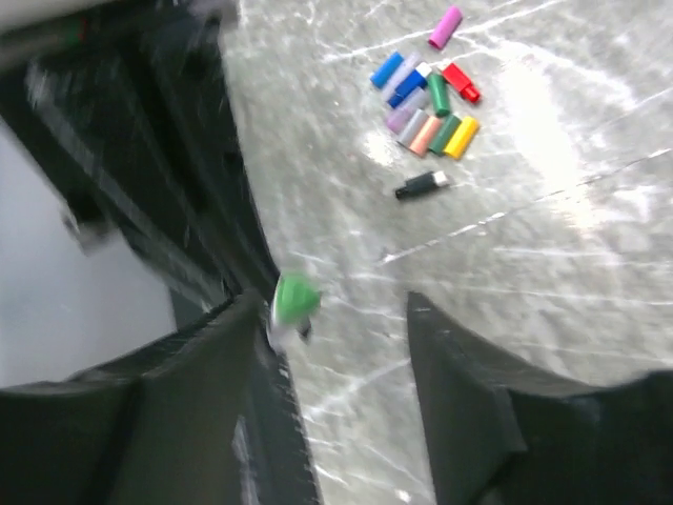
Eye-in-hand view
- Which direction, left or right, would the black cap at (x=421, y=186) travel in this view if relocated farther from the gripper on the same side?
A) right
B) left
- A)
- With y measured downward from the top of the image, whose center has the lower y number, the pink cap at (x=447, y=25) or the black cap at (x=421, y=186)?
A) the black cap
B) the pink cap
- B)
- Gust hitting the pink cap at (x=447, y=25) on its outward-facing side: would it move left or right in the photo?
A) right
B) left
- B)
